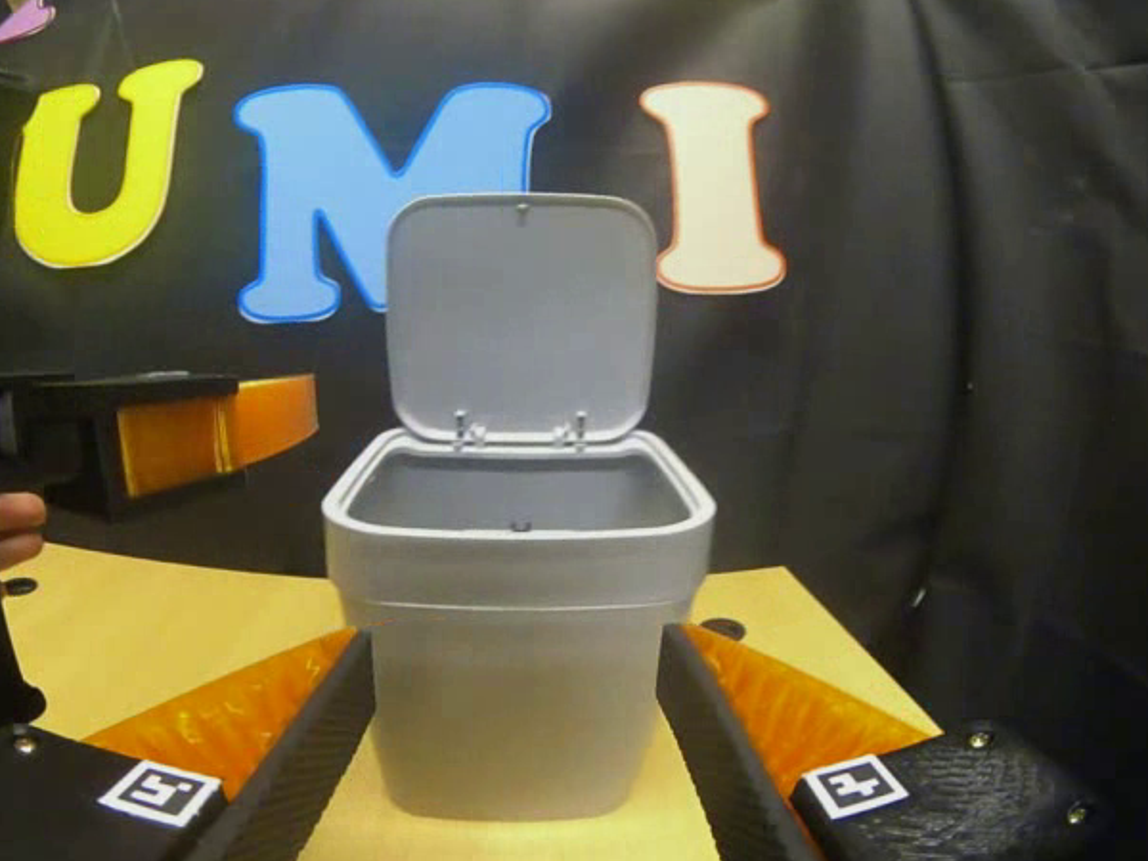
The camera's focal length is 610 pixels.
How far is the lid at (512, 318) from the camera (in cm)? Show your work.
True span ≈ 19.7 cm
Endpoints: (387, 318), (655, 318)
Span in the image = 655 − 387 = 268 px
Depth = focal length × true span / span in the image = 610 × 19.7 / 268 = 44.8 cm
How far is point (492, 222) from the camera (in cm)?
41.5
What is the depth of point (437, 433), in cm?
46.0
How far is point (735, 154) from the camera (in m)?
0.662
